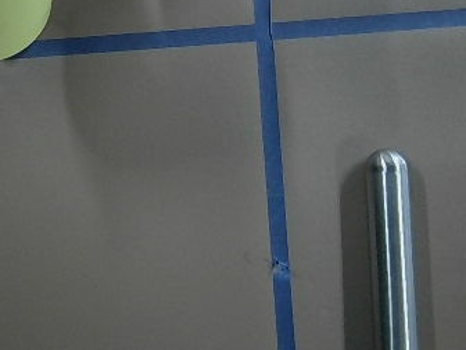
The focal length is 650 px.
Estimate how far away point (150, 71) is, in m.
0.37
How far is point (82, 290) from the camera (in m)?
0.37
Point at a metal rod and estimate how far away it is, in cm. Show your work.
Location: (389, 168)
Edge pixels: (379, 300), (413, 297)
Size in pixels = sqrt((413 - 379)**2 + (300 - 297)**2) = 34 px
Actual size ~ 1.8 cm
Distance from the camera = focal length * actual size / size in pixels = 650 * 1.8 / 34 = 34.4 cm
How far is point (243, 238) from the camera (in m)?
0.36
